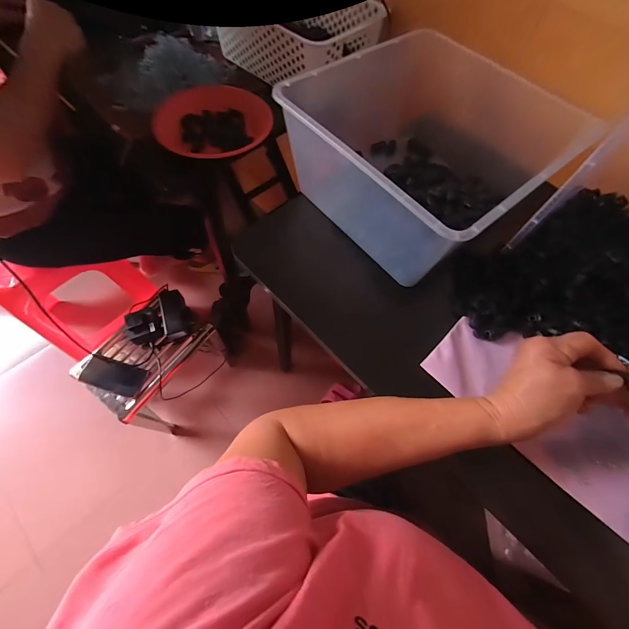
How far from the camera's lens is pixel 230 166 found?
2.149 ft

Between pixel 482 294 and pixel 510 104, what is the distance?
0.294 meters

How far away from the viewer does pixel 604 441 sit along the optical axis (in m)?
0.347

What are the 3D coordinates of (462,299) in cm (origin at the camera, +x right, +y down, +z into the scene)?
(19.9, -2.0, 40.7)

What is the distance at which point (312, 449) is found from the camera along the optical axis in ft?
0.941

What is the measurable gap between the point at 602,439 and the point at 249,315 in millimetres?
875

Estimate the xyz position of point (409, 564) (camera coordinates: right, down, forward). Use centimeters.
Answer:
(6.4, 16.9, 20.4)

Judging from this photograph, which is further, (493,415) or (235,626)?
(493,415)

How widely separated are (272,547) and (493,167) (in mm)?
618

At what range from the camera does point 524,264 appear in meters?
0.398

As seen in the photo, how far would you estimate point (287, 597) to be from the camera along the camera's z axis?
142 mm

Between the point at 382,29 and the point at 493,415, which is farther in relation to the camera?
the point at 382,29

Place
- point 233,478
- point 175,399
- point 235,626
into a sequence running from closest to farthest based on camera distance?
point 235,626
point 233,478
point 175,399

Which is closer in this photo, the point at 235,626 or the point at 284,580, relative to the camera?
the point at 235,626

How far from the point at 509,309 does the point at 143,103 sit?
70.8 centimetres

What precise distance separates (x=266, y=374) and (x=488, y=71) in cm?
99.4

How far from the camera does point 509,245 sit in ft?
1.389

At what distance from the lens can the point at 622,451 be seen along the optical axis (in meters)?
0.338

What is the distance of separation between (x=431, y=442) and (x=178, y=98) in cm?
66.5

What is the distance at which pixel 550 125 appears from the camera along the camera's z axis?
0.408 m

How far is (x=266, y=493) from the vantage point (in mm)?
210

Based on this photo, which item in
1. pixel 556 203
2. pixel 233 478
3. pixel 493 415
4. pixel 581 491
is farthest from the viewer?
pixel 556 203

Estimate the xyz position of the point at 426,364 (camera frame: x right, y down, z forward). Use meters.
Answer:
(0.137, 0.061, 0.368)
